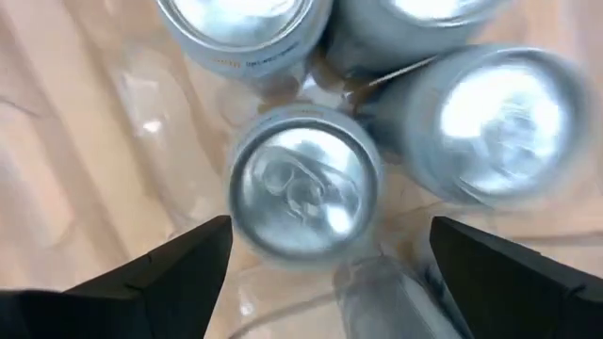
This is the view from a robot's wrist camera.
- I'm trying to tell which is farther from the camera, pixel <520, 90> or pixel <148, 179>.
- Comparing pixel <520, 90> with pixel <148, 179>, the object at greater depth is pixel <148, 179>.
- Work out how far pixel <215, 233> is from the camera's viewpoint. Answer in cm.
- Along the camera's viewing axis, pixel <215, 233> is 8.9 cm out.
- distance from camera to pixel <461, 17>? Answer in cm.
- Pixel <461, 17> sits 9.5 cm from the camera.
- Tell me the distance from the viewpoint to pixel <248, 291>. Answer in cm.
- The z-distance from the camera to pixel <248, 291> is 24.4 cm.
- Estimate the distance from the camera to pixel <356, 296>. Answer in cm.
- The depth at pixel <356, 296> is 18.3 cm.
- How far away does pixel <317, 68> sit from the point where this was shot? Answer in cm.
- Pixel <317, 68> has a depth from the camera of 21.2 cm.
- Find the real distance, not the image one, between pixel <520, 90> and pixel <461, 17>. Answer in cm.
- Measured point to point, pixel <520, 90> and pixel <461, 17> are 3.1 cm apart.
